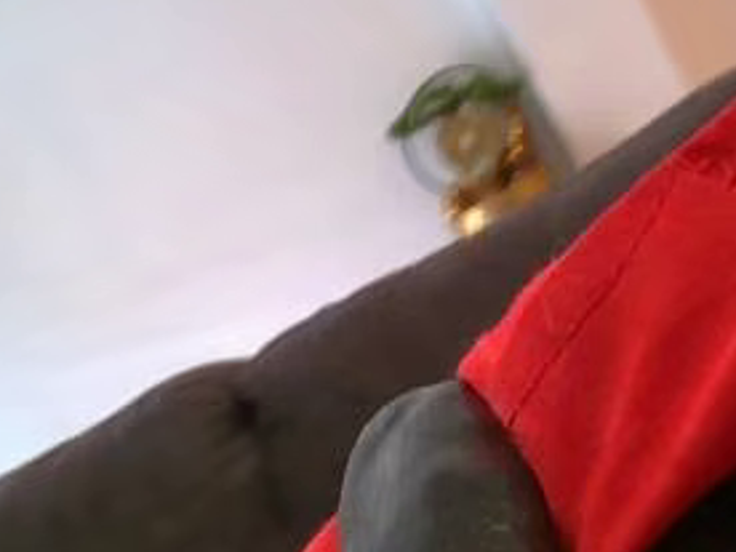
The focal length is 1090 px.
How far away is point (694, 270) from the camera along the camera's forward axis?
0.234 feet

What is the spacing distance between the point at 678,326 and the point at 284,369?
0.75 metres

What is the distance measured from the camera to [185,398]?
842 mm

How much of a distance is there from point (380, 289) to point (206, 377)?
0.16 metres

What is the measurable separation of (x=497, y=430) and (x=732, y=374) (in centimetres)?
1.9

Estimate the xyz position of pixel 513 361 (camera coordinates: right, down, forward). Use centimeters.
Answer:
(1.1, 0.6, 8.0)

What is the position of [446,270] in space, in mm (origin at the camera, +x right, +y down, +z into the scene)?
(56, -3, 765)

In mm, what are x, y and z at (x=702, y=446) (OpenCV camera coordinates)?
(19, 10, 60)

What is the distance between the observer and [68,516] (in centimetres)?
81.1

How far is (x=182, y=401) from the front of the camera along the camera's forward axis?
2.752 ft

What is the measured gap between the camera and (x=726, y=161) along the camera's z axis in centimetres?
7.8

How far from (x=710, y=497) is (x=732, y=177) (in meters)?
0.03

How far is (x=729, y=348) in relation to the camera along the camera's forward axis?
0.06 meters

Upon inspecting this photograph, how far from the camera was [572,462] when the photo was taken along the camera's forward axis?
0.220 ft

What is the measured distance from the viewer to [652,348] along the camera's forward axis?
6.8 centimetres

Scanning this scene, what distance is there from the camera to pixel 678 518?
0.06m
